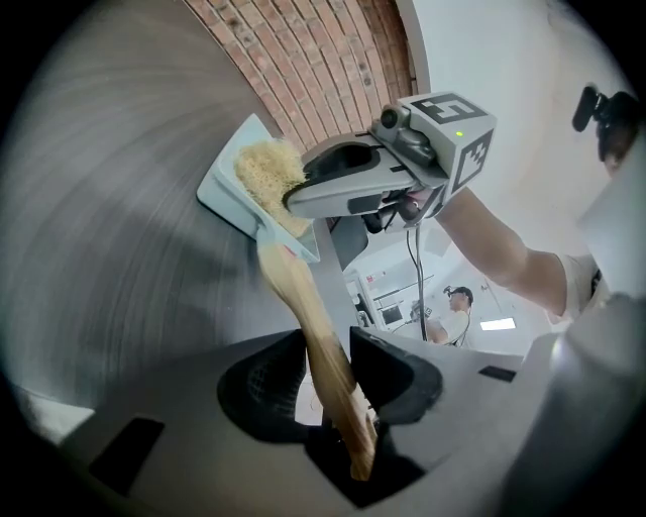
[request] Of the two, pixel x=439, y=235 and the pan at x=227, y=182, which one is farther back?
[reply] pixel x=439, y=235
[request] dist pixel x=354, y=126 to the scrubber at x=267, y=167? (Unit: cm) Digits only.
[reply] 77
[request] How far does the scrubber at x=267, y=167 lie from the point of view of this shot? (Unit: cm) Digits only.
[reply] 9
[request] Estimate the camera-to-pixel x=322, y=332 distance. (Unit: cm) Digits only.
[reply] 9
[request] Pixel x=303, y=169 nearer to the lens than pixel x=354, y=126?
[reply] Yes.
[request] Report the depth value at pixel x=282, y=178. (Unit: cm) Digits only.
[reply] 10
